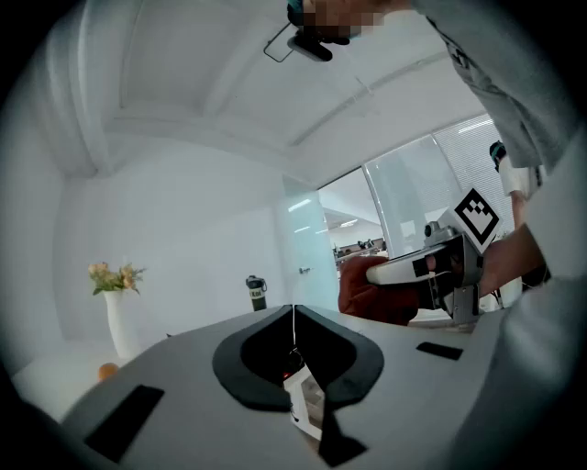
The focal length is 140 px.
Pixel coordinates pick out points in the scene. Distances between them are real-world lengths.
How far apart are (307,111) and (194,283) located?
2.48 meters

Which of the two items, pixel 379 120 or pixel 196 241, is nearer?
pixel 196 241

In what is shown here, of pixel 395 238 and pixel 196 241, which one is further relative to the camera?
pixel 395 238

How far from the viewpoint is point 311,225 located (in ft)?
6.61

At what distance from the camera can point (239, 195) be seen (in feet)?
4.57

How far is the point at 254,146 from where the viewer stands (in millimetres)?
1672

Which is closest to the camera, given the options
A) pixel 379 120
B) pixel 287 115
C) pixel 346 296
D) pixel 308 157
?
pixel 346 296

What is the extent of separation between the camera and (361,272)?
6.93 inches

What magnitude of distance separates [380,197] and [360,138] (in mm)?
898

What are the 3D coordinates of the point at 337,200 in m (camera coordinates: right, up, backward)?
(0.821, 0.672, -2.439)

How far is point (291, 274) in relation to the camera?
5.304ft

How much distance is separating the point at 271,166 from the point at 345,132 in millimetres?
1213

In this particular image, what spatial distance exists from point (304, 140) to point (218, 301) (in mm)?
2628

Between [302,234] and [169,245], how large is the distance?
1.48 metres

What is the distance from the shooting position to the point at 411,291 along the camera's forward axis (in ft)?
0.43

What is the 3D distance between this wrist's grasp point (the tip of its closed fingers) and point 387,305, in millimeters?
114

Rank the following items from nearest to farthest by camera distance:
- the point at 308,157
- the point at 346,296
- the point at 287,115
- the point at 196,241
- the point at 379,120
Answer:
the point at 346,296
the point at 196,241
the point at 379,120
the point at 287,115
the point at 308,157

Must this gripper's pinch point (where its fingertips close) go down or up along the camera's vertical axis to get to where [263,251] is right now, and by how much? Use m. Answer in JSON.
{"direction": "down", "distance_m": 0.105}

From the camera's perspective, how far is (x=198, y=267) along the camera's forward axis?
3.315 ft

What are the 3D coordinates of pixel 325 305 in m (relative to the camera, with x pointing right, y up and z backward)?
(0.464, -0.993, -1.877)

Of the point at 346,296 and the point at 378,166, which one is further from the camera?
the point at 378,166

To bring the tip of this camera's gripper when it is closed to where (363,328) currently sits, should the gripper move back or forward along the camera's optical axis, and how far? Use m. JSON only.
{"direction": "back", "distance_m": 0.046}

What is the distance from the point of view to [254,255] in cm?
136.7

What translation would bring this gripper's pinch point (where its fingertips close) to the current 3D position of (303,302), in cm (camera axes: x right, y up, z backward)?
(11.5, -76.2, -152.2)

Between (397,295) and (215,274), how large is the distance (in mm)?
1267

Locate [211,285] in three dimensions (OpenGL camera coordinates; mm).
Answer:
(-692, -414, -1041)

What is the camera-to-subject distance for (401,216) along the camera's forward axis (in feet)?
4.76
